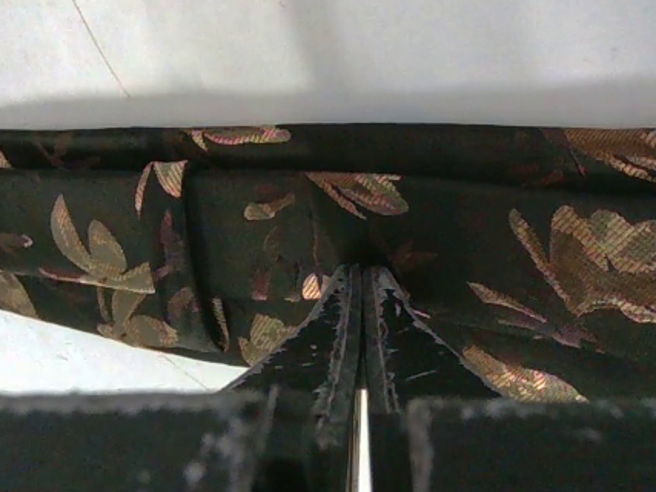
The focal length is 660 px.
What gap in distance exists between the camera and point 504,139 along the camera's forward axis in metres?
0.121

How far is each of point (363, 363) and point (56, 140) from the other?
11.5 cm

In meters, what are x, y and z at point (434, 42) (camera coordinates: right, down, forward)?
(0.020, -0.039, 0.124)

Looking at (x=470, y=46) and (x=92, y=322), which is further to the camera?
(x=92, y=322)

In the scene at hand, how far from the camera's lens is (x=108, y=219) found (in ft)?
0.541

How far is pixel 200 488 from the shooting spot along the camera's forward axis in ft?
0.107

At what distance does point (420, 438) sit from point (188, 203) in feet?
0.412

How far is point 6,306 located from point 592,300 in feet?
0.558

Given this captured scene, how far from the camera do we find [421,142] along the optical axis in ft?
0.421

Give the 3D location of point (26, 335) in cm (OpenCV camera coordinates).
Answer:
(-9.9, 2.9, 22.5)

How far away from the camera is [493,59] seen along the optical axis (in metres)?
0.120

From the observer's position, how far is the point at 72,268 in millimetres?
178

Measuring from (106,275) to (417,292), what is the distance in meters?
0.084

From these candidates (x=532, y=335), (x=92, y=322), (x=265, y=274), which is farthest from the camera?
(x=92, y=322)

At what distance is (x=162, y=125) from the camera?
160 mm

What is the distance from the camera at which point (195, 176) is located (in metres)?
0.151

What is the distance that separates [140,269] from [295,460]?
0.132 meters

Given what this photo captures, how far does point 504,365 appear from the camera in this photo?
139 millimetres

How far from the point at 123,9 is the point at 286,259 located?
6.8 cm

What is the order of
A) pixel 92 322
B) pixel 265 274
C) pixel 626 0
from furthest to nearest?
pixel 92 322, pixel 265 274, pixel 626 0

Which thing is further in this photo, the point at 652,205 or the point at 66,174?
the point at 66,174

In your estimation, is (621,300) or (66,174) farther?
(66,174)

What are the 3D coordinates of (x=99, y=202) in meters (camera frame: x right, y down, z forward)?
(-0.055, -0.011, 0.163)
